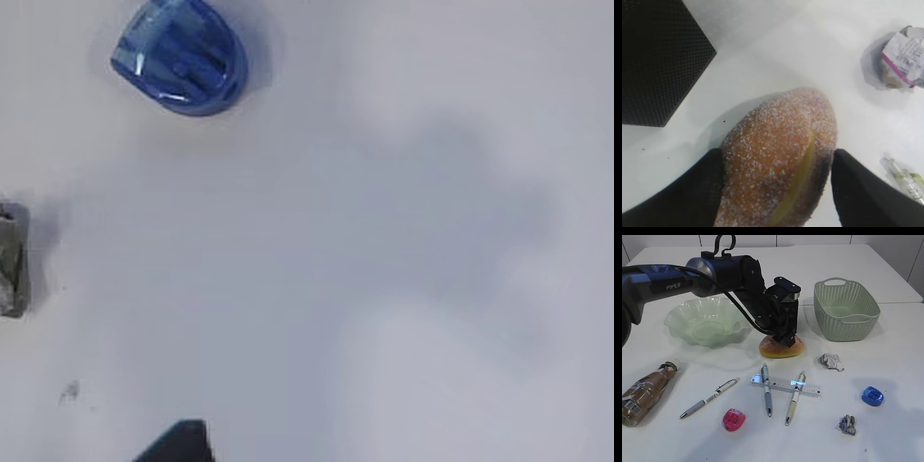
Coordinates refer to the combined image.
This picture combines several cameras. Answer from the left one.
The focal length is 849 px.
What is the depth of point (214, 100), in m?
0.28
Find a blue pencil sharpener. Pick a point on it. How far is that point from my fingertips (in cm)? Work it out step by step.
Where the fingertips would meet: at (418, 441), depth ≈ 12.1 cm
Blue pencil sharpener: at (182, 49), depth ≈ 28.1 cm
Forward = object depth − fingertip depth = 28.1 − 12.1 = 16.0 cm
Right of the fingertips ≈ -7.9 cm
Down from the fingertips ≈ -9.5 cm
Straight-line distance = √(forward² + right² + down²) = √(16.0² + (-7.9)² + (-9.5)²) = 20.2 cm
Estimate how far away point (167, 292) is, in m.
0.29
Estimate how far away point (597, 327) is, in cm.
29.2
